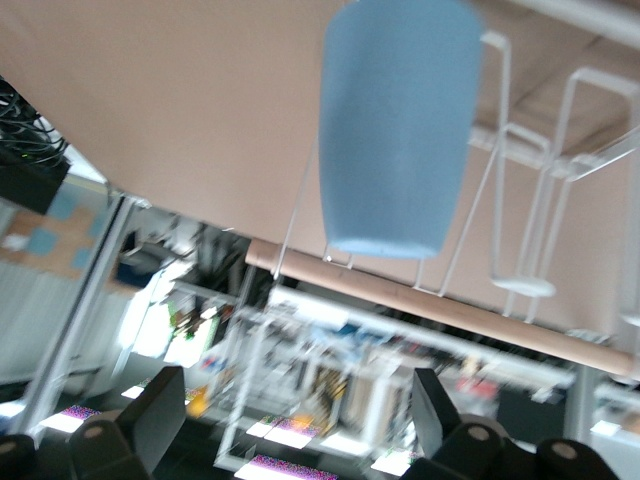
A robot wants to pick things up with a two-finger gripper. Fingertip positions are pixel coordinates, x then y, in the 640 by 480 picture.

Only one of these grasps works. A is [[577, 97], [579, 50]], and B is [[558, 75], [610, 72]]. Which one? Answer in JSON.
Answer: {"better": "B", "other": "blocked"}

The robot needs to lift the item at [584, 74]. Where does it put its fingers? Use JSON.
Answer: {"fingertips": [[537, 80], [637, 64]]}

